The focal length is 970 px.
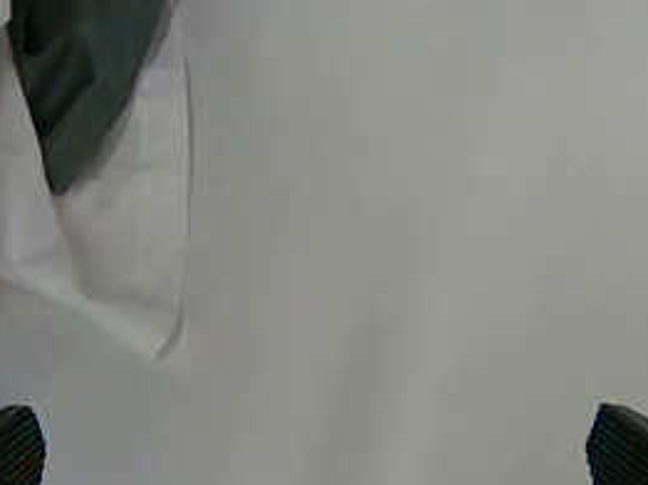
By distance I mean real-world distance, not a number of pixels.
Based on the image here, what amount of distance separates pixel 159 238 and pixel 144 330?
0.046 m

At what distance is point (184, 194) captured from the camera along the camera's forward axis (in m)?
0.429

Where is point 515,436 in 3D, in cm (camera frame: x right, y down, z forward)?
(7.1, 7.2, 35.7)

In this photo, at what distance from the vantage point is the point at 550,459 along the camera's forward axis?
351 millimetres

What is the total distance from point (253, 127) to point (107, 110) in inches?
2.54

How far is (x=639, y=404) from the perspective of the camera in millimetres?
351

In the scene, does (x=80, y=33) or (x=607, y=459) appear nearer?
(x=607, y=459)

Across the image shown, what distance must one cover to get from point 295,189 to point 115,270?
0.085 meters

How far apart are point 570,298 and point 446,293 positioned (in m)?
0.048

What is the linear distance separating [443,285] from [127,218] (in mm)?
142

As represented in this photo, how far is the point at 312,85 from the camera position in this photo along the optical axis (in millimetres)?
440

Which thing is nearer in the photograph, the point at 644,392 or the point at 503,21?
the point at 644,392

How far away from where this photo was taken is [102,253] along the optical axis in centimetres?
41.8

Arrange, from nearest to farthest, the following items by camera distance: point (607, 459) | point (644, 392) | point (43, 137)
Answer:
point (607, 459)
point (644, 392)
point (43, 137)

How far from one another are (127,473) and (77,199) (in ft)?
0.404

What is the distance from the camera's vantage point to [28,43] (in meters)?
0.427

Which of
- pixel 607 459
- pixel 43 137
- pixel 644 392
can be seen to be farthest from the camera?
pixel 43 137

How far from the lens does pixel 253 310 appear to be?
40.4cm

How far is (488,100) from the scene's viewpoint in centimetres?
41.5

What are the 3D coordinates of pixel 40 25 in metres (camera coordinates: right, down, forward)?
(-0.124, -0.094, 0.429)

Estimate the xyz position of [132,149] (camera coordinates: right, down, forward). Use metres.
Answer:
(-0.086, -0.041, 0.437)

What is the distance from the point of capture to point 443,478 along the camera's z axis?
1.173 feet
